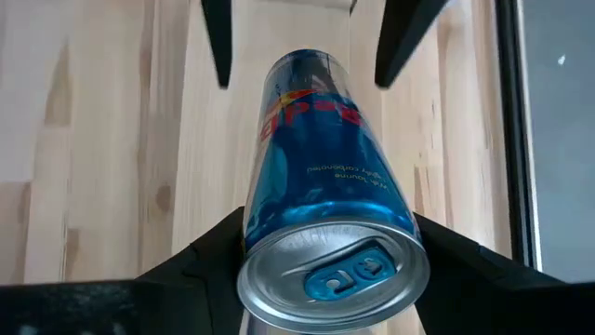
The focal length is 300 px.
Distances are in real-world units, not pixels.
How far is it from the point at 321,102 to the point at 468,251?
69 millimetres

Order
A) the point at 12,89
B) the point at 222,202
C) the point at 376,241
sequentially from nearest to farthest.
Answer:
1. the point at 376,241
2. the point at 222,202
3. the point at 12,89

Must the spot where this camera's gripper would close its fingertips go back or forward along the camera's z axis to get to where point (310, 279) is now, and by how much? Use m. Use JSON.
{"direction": "back", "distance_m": 0.029}

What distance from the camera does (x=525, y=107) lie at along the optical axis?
0.431m

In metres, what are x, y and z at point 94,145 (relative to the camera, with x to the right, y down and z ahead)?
(-0.264, -0.028, 0.376)

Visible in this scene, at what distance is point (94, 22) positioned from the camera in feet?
1.281

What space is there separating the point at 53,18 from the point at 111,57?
88 mm

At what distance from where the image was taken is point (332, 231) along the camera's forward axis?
0.073 m

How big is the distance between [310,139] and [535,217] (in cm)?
46.3

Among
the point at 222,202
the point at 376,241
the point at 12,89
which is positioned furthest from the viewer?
the point at 12,89

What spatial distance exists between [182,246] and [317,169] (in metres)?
0.301

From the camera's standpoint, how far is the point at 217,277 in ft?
0.215

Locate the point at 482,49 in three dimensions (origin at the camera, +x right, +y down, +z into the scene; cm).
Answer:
(27.0, -17.7, 44.7)

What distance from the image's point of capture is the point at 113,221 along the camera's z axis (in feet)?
1.215

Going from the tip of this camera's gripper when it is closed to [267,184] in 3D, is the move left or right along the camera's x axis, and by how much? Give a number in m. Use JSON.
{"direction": "left", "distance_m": 0.021}

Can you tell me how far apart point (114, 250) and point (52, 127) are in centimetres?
17.3

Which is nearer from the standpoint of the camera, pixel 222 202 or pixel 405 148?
pixel 222 202

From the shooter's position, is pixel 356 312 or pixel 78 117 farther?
pixel 78 117

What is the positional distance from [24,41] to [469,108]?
605mm

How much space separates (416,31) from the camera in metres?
0.128

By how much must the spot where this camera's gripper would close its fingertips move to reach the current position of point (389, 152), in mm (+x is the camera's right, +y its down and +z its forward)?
(109, -40, 308)

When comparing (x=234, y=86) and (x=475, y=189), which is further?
(x=475, y=189)

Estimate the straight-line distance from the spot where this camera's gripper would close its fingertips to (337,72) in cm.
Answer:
7.8

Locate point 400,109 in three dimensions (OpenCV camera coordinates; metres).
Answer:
(0.137, -0.083, 0.425)

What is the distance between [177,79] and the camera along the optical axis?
1.297ft

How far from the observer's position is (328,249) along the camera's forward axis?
0.075 meters

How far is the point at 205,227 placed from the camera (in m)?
0.339
